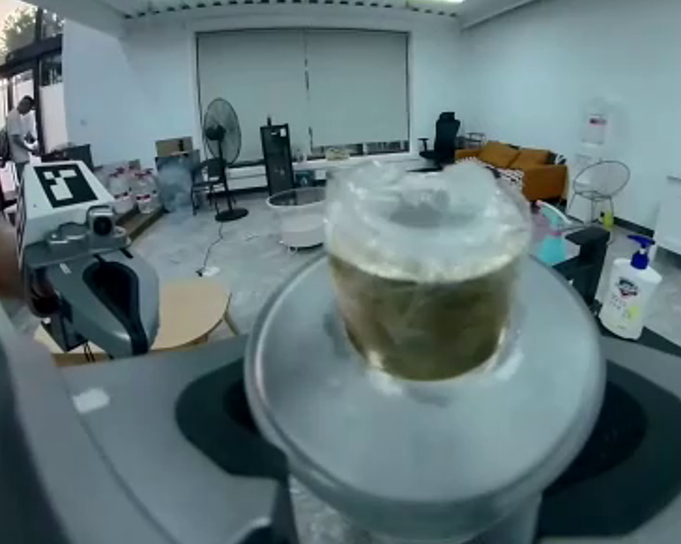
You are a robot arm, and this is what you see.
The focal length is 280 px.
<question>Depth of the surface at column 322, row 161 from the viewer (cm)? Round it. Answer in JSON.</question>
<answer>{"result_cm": 469}</answer>
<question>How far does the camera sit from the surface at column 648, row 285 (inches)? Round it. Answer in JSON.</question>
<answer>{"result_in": 12}</answer>
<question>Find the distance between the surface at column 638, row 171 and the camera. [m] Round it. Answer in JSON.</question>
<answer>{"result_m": 1.61}</answer>
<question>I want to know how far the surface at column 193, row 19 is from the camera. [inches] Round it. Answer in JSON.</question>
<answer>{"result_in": 131}</answer>
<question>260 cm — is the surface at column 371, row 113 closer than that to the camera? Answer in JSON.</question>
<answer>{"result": false}</answer>
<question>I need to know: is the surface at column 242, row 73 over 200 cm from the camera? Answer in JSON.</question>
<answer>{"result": true}</answer>
